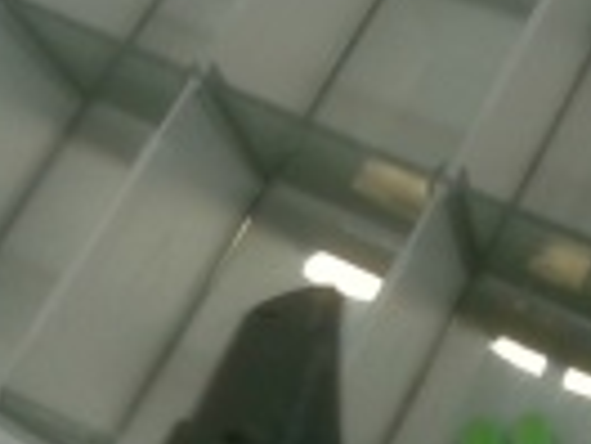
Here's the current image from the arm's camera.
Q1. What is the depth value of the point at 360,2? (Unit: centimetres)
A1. 21.3 cm

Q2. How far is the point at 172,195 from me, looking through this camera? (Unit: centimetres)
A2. 17.9 cm

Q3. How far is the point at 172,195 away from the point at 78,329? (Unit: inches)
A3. 1.1 in

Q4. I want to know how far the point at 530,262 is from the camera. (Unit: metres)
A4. 0.167 m

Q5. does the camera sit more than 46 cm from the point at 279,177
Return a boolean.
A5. false

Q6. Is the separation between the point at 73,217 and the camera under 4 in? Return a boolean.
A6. false

